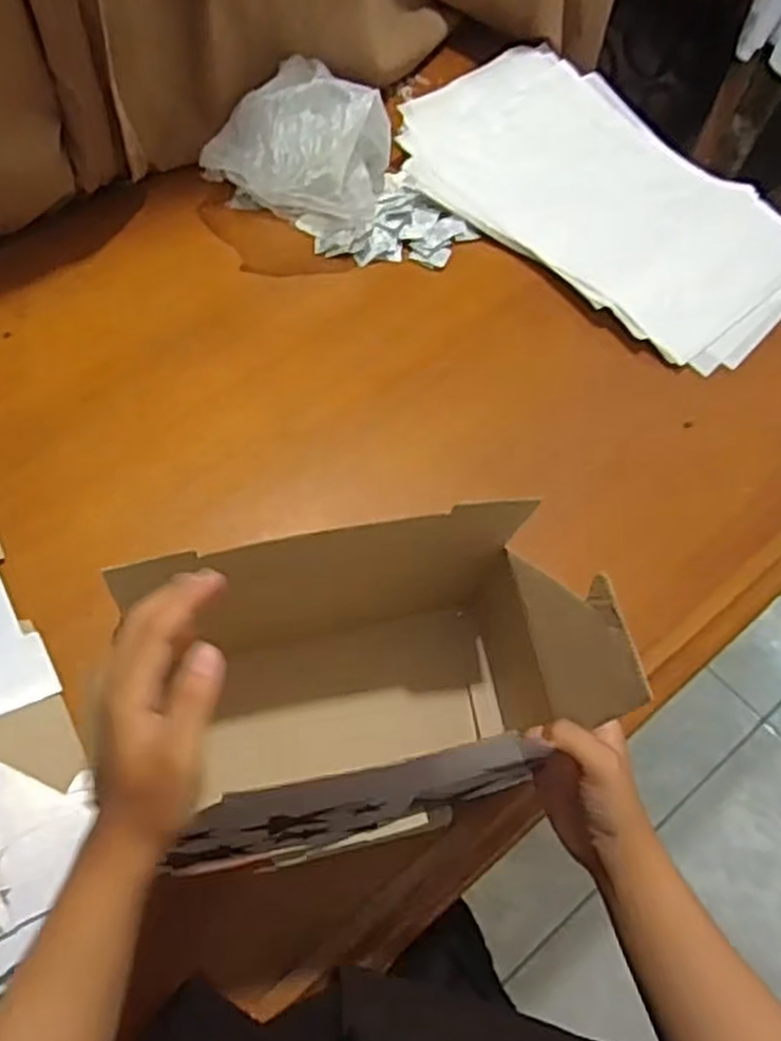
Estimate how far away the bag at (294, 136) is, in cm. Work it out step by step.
Opposite edges: (204, 145), (369, 226)
Real span ~ 19.5 cm
Apparent span = sqrt((369 - 204)**2 + (226 - 145)**2) = 184 px
Focal length ~ 770 px
Depth = focal length * real span / apparent span = 770 * 19.5 / 184 = 81.6 cm
